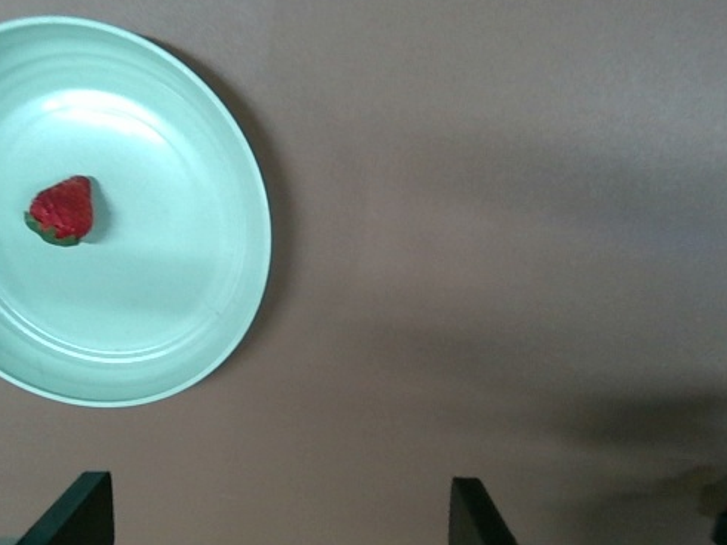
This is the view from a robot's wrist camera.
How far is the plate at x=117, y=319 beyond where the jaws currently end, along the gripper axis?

16.2 centimeters

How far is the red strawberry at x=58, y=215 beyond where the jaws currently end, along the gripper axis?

12.5 centimeters

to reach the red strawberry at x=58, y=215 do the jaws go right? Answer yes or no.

no

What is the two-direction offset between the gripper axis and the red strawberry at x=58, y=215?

left 11.8 centimeters; up 8.9 centimeters

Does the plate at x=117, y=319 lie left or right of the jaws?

left

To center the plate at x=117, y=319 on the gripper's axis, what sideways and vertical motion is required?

left 10.3 centimeters; up 3.3 centimeters

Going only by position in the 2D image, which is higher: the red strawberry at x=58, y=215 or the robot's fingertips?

the red strawberry at x=58, y=215

